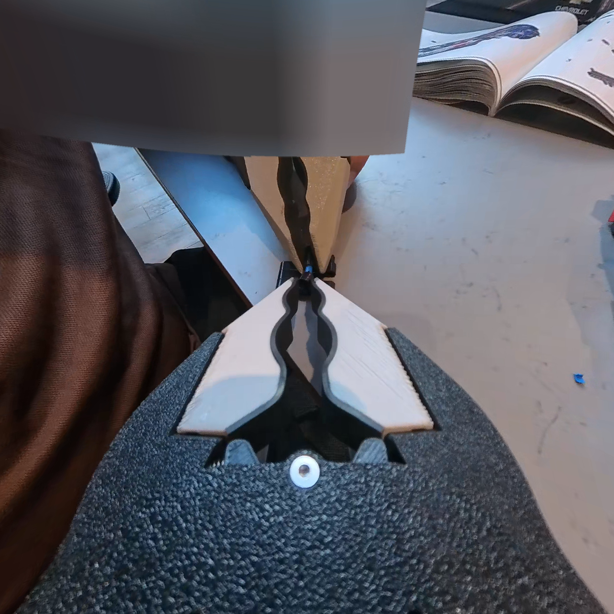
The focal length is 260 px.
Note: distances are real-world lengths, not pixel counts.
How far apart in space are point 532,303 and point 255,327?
166 mm

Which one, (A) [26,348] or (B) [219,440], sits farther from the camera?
(A) [26,348]

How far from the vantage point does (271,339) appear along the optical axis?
0.09 meters

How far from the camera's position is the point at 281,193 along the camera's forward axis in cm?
15.5

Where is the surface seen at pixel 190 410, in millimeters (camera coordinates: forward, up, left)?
(67, -27, 30)

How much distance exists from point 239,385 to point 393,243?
159 millimetres

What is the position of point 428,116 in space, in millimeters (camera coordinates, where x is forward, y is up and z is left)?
(281, 207, -133)

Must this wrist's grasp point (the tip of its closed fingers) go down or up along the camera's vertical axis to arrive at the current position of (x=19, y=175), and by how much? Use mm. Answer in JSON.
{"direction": "up", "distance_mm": 65}

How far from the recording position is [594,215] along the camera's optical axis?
187 millimetres

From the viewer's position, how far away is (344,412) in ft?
0.22

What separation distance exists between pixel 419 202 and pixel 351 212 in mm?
56

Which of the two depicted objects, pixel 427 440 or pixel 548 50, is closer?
pixel 427 440

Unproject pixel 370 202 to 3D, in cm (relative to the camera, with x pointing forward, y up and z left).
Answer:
(21.6, 8.8, -5.3)

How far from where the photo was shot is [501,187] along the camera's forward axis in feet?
0.69

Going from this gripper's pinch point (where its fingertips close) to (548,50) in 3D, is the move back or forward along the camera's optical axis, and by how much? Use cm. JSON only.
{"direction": "forward", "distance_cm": 12.9}

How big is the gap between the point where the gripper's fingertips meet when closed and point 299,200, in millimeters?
58

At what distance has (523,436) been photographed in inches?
4.72

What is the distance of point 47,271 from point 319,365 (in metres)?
0.17

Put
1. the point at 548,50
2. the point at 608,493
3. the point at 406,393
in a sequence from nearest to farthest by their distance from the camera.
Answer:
the point at 406,393, the point at 608,493, the point at 548,50

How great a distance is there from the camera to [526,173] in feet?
0.71

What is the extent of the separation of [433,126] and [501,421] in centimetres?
28.6

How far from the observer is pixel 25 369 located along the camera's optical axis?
0.14m

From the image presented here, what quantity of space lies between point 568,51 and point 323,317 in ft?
1.25

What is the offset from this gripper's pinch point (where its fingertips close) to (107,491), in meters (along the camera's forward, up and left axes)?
(-0.101, -0.051, 0.040)

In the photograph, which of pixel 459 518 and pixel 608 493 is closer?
pixel 459 518

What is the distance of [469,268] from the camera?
17.2 cm

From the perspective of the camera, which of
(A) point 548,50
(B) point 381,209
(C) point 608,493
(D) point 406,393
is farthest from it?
(A) point 548,50
